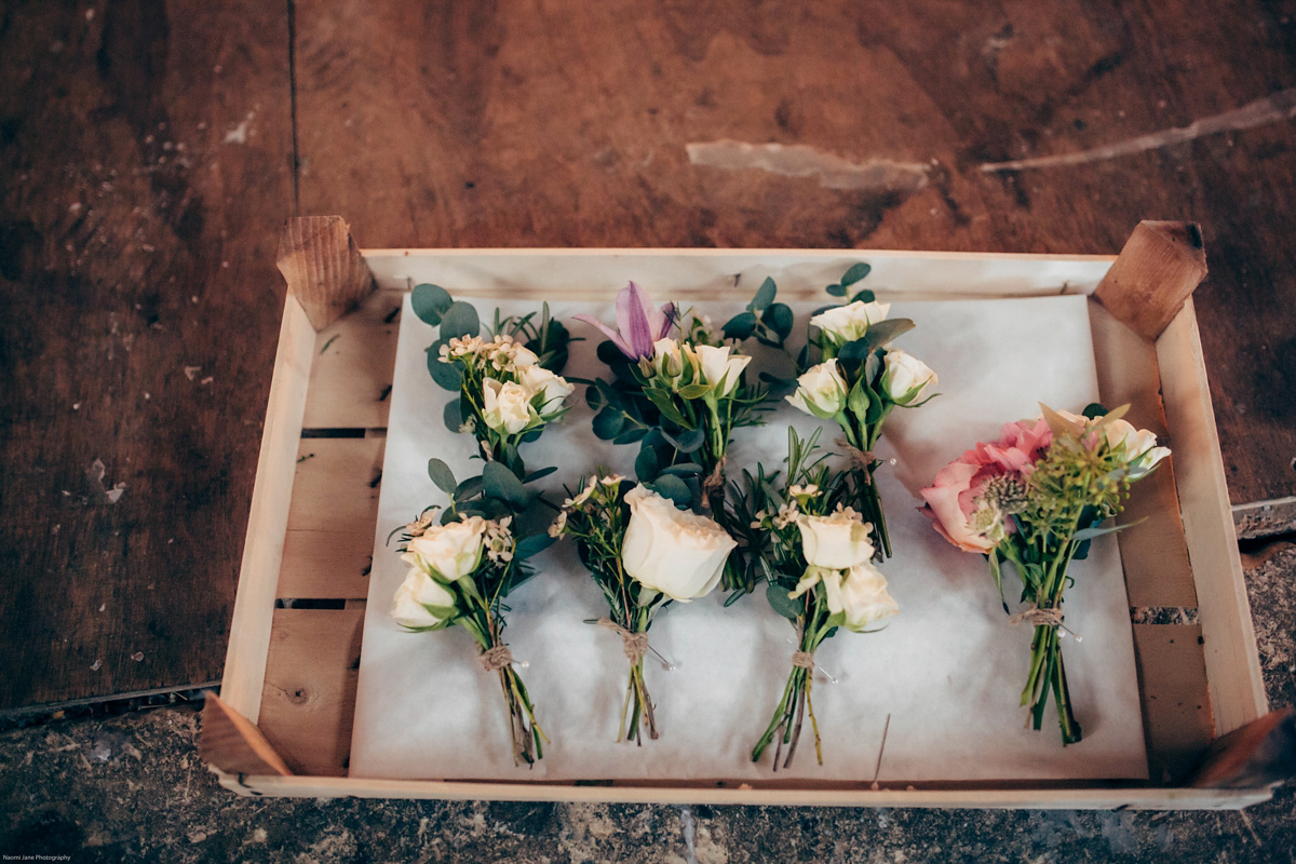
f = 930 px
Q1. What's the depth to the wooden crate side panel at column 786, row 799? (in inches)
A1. 16.5

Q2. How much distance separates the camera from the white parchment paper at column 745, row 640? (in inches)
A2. 18.3

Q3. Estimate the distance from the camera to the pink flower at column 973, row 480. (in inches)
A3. 17.8

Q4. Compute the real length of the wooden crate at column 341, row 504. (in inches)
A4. 19.6

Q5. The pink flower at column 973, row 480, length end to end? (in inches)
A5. 2.8

